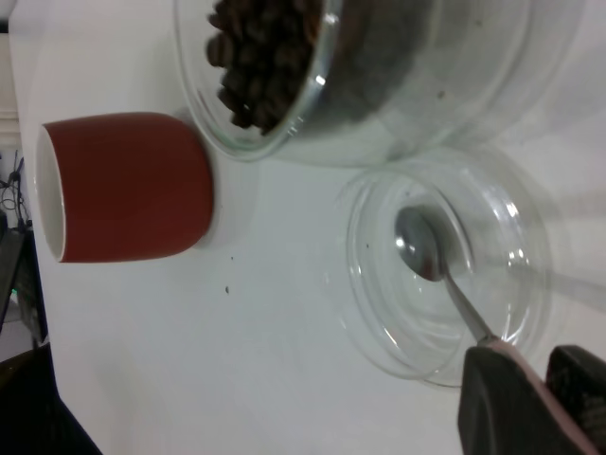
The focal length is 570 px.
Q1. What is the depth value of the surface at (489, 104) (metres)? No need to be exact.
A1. approx. 0.19 m

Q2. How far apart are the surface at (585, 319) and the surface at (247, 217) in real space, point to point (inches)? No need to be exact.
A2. approx. 8 in

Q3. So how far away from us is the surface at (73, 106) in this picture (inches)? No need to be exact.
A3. approx. 24 in

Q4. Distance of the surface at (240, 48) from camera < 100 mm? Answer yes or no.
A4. no

